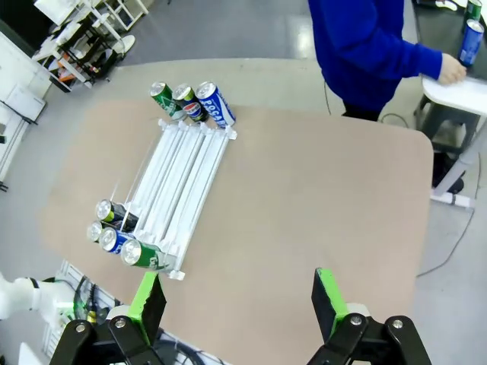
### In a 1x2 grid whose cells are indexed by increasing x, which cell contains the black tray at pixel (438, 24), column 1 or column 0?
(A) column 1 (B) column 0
A

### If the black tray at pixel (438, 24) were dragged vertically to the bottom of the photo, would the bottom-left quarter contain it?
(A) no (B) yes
A

